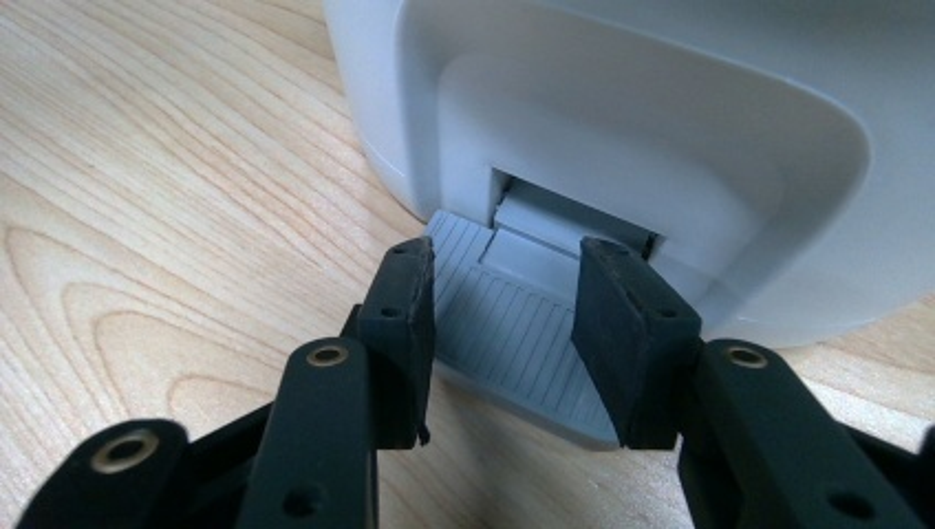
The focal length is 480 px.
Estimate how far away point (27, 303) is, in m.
0.12
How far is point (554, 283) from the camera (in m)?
0.10
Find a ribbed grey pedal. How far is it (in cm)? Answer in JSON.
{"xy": [503, 320], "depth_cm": 9.8}
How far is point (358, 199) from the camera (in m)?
0.14
